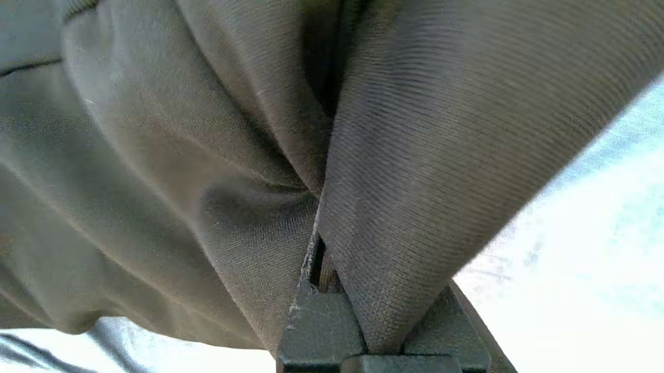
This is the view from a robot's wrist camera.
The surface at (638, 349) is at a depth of 22.7 centimeters.
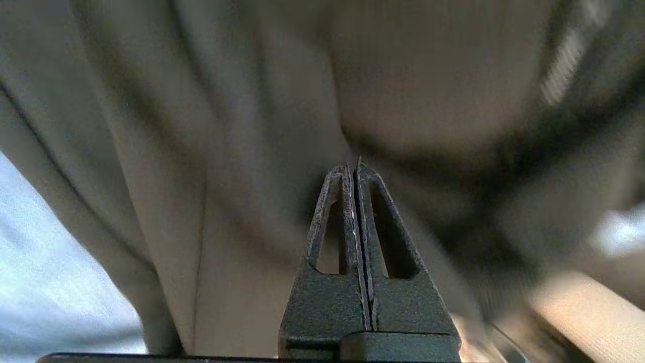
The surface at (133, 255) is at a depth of 18.3 centimeters.
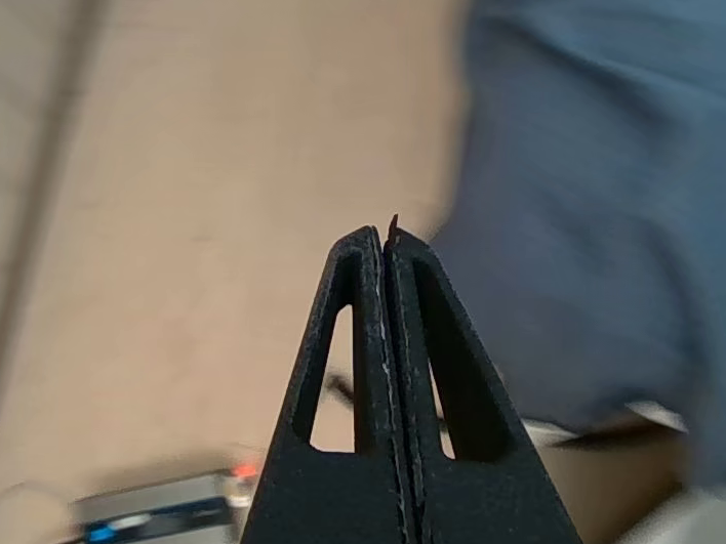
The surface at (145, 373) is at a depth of 106.4 centimeters.
